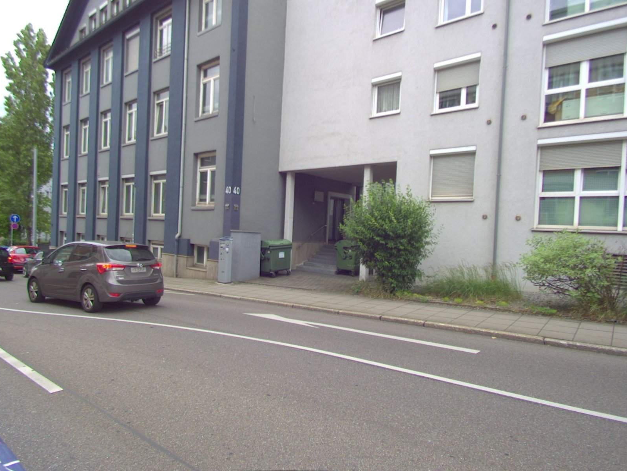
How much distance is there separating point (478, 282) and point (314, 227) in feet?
32.7

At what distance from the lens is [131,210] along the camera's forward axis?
20.3m

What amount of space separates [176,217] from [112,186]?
6591 millimetres

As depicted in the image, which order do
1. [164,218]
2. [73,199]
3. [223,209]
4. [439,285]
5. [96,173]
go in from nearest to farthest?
[439,285] → [223,209] → [164,218] → [96,173] → [73,199]

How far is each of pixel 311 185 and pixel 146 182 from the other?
8152 mm

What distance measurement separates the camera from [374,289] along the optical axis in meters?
11.3

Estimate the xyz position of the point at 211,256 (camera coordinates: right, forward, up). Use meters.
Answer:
(-4.08, 15.45, -0.83)

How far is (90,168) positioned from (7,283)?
32.8 ft

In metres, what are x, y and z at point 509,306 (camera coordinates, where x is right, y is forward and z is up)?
(4.42, 9.17, -1.56)

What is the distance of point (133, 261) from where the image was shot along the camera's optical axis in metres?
7.98

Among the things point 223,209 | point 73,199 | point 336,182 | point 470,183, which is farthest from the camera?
point 73,199

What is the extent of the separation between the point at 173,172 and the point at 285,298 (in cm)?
944

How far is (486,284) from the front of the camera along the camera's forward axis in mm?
10183

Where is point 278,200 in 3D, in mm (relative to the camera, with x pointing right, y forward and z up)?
(-1533, 17105, 1490)

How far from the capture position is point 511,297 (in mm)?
9943

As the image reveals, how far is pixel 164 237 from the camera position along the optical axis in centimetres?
1764

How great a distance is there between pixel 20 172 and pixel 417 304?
37.5 meters

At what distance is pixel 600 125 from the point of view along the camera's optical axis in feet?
33.5

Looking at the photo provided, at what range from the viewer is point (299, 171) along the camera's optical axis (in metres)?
16.6

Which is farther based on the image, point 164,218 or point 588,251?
point 164,218

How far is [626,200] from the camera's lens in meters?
10.0

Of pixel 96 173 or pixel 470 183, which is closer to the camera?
pixel 470 183

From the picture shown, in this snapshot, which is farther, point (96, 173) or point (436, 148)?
point (96, 173)
